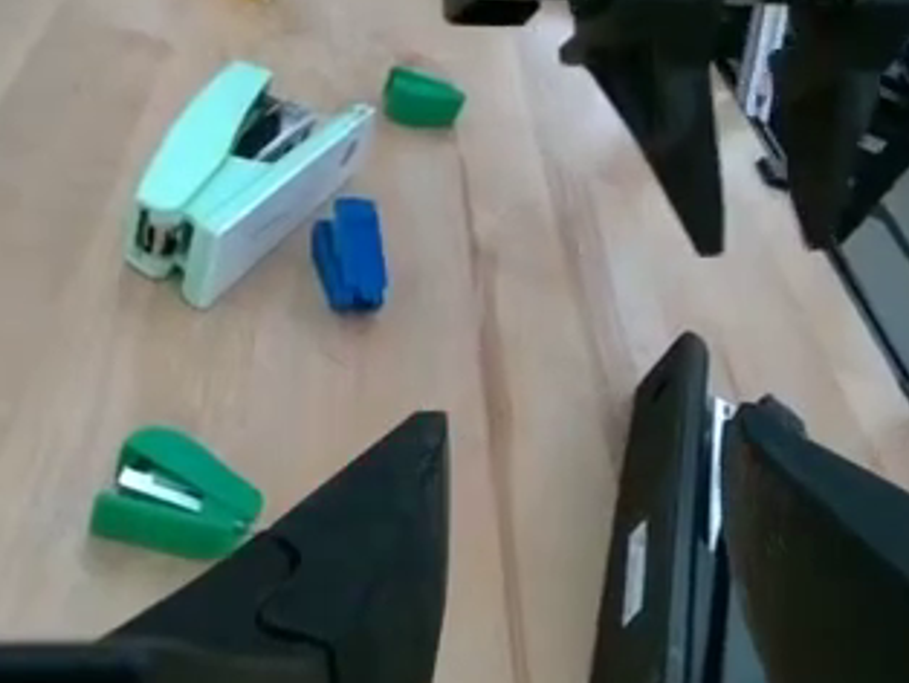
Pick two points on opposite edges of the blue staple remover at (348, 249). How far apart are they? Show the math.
Actual size ≈ 4.1 cm
Edge pixels: (348, 198), (348, 311)
Apparent size = 311 - 198 = 113 px
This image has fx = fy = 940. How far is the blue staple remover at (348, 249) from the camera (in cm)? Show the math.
Distance = focal length * actual size / apparent size = 940 * 4.1 / 113 = 34.1 cm
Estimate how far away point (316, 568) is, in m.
0.07
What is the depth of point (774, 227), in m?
0.54
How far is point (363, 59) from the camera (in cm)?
48.8
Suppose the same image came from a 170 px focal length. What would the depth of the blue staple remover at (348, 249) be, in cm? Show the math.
Distance = focal length * actual size / apparent size = 170 * 4.1 / 113 = 6.2 cm
